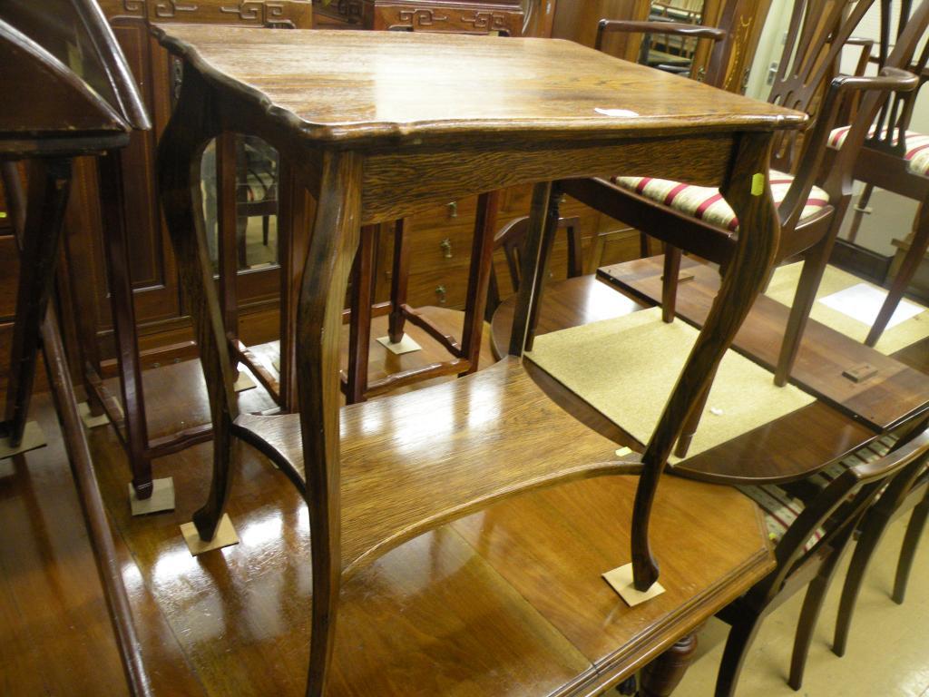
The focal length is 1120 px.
Q1. Need to know how long the table top at pixel <456, 85> is before moving on. I need it in meters.
A1. My estimate is 0.75 meters.

Q2. Estimate the distance between the camera and the table apron at pixel <532, 164>. I need it in meters.
A2. The table apron at pixel <532, 164> sits about 1.26 meters away.

